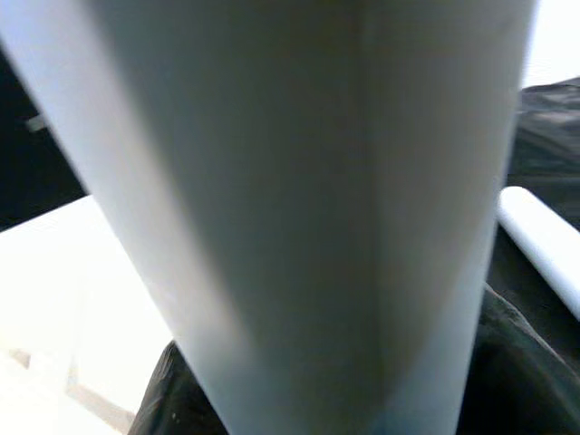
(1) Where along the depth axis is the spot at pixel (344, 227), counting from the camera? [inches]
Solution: 1.9 in.
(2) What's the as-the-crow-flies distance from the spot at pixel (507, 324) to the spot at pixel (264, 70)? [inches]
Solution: 2.3 in.
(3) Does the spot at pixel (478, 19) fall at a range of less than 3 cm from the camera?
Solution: No.
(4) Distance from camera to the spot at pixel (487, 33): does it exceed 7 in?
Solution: No.
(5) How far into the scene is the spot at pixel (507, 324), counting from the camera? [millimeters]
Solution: 65 mm.
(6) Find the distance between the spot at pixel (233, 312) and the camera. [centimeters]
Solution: 5.7 cm.
